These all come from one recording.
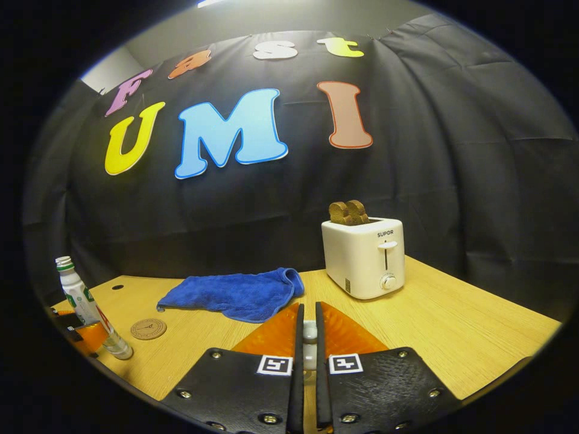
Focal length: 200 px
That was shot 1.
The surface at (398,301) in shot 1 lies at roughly 10.5 in from the camera.
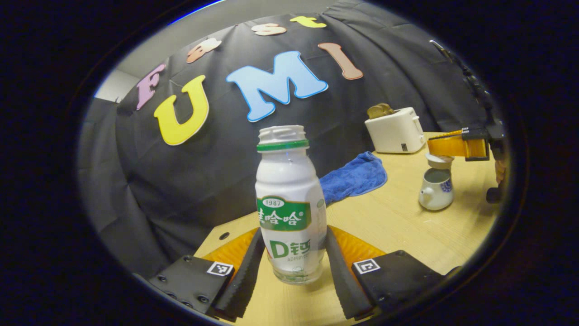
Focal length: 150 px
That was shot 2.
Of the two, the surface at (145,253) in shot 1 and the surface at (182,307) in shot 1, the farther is the surface at (145,253) in shot 1.
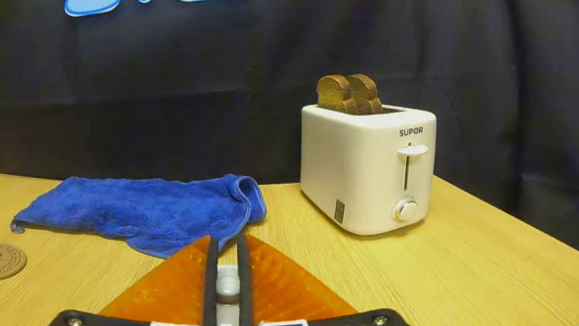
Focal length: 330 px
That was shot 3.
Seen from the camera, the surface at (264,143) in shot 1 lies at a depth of 20.4 in.
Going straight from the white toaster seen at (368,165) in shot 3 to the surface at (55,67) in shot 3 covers 20.6 in.
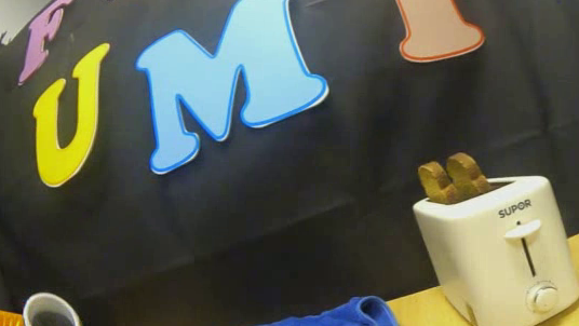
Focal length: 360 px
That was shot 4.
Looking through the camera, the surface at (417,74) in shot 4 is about 20.9 in away.
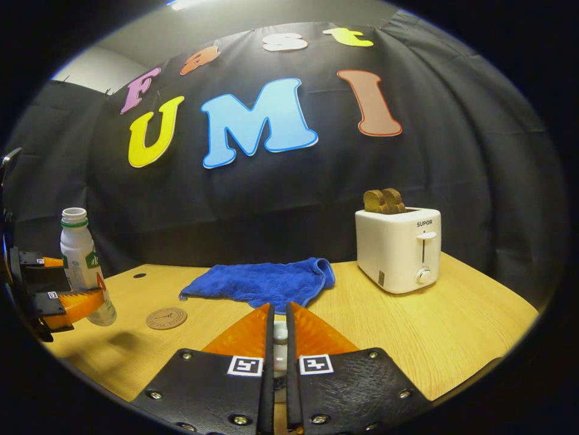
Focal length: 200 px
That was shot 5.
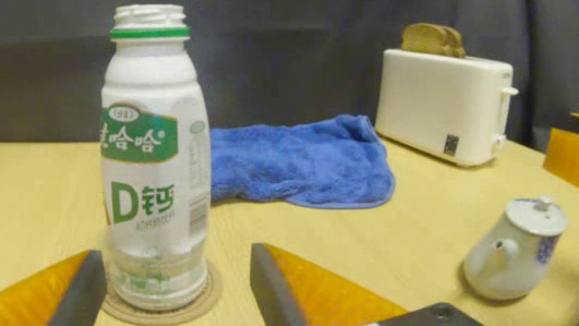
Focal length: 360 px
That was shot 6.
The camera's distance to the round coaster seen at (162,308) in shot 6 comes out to 8.0 in.
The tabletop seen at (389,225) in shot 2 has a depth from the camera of 8.4 in.
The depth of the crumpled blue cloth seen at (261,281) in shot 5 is 15.2 in.
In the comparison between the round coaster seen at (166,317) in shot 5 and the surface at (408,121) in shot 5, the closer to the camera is the round coaster seen at (166,317) in shot 5.
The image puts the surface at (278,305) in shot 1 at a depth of 12.5 in.
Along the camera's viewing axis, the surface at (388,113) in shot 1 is 22.1 in out.
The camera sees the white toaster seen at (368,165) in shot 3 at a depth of 13.2 in.
